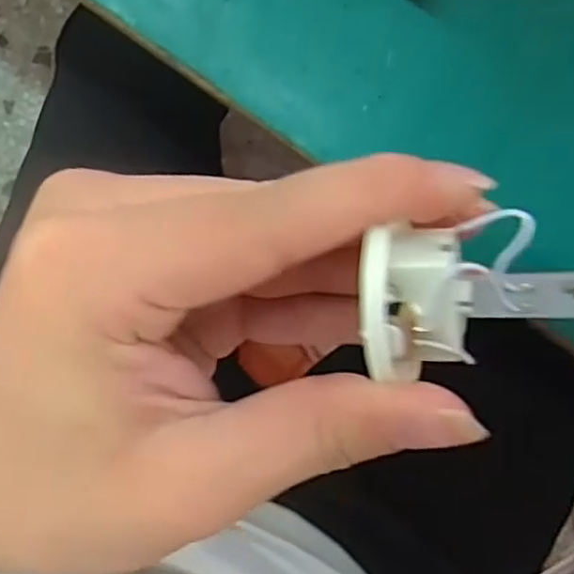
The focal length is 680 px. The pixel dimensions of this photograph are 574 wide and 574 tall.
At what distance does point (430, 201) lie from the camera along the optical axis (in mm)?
130

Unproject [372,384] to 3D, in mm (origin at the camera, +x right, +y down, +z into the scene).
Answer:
(16, 18, 133)

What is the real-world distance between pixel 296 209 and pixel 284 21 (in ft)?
0.471

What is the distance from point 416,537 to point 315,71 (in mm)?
254

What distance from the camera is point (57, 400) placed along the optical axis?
12.3 cm

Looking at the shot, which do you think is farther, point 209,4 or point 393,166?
point 209,4

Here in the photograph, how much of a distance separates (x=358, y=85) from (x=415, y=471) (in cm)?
21.3

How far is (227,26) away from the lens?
24.0cm

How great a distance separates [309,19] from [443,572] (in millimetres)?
292

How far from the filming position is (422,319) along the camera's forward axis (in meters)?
0.134

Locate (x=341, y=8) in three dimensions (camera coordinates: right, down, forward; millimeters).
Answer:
(19, -99, 241)

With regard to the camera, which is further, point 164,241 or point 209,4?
point 209,4

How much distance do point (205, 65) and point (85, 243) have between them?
143mm

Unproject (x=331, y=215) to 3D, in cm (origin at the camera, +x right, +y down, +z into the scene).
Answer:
(0.8, -1.3, 12.5)

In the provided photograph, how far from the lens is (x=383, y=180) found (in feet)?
0.416

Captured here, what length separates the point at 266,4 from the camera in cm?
24.0

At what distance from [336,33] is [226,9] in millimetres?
40

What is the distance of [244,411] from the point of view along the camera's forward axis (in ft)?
0.451

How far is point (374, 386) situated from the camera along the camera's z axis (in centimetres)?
13.3

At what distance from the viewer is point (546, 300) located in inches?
5.30

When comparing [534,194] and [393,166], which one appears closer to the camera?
[393,166]
